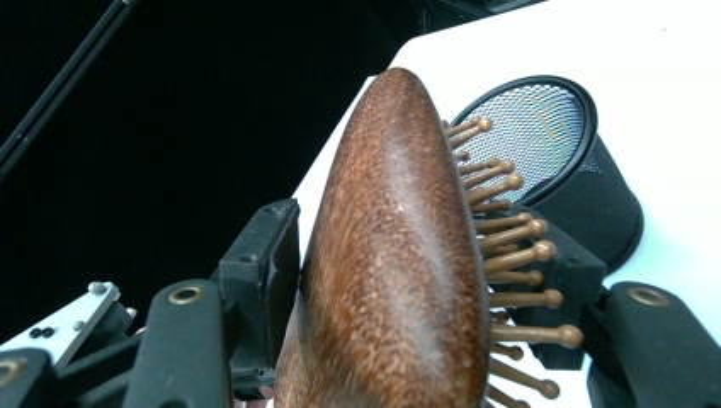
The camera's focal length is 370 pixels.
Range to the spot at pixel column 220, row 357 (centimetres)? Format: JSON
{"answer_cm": 5.4}
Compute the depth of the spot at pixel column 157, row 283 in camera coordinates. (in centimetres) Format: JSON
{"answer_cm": 118.9}
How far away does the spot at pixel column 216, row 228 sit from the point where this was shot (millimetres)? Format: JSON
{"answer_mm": 1271}
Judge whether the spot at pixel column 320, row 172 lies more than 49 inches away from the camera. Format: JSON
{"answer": false}
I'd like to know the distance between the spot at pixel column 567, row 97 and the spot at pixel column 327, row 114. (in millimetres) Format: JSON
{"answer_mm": 1309}
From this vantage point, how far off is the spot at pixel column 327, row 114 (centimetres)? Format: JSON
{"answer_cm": 144.0}
